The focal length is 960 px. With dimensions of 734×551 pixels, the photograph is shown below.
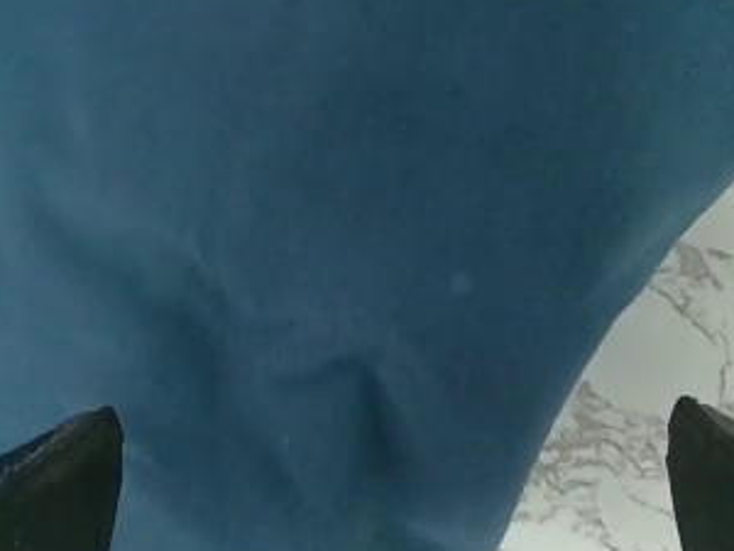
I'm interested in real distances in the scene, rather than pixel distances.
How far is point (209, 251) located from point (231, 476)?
4.1 cm

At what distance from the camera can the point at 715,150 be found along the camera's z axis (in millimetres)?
134

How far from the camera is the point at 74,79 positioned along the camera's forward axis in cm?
16.6

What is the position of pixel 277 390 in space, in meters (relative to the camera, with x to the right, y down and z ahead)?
(-0.015, 0.019, 0.162)

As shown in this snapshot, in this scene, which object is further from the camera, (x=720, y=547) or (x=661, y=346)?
(x=661, y=346)

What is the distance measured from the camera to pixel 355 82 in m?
0.143

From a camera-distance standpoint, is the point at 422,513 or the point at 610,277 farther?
the point at 422,513

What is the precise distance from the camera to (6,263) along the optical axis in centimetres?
18.3

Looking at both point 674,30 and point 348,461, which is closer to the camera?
point 674,30

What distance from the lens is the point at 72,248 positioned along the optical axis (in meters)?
0.173

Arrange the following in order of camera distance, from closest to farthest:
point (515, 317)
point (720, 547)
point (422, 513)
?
1. point (720, 547)
2. point (515, 317)
3. point (422, 513)

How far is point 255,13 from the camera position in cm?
14.7

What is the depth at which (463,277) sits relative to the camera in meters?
0.145

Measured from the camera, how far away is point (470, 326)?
0.147m

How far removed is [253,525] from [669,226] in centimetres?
8.8

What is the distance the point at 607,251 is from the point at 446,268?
24 mm

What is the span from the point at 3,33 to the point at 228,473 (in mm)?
88

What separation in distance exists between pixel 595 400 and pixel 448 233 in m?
0.067

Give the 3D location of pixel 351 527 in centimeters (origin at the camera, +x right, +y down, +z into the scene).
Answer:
(-0.3, 4.4, 16.6)

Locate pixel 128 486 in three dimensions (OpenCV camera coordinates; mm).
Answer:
(-44, 39, 176)

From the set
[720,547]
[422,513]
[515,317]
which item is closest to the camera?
[720,547]

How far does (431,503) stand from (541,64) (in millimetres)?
76

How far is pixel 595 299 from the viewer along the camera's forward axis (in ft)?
0.467
